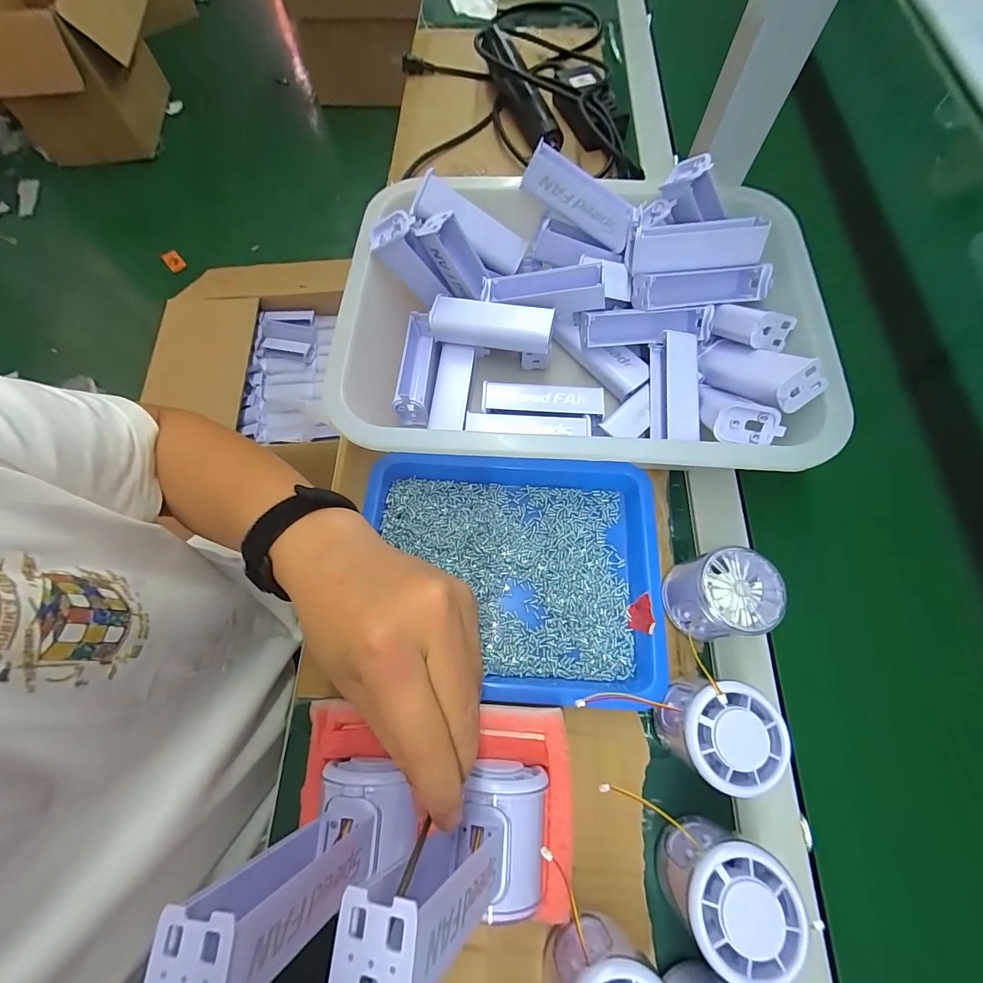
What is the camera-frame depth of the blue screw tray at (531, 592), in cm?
31.7
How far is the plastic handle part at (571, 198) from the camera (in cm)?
36.0
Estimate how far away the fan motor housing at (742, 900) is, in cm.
23.6
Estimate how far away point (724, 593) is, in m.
0.27
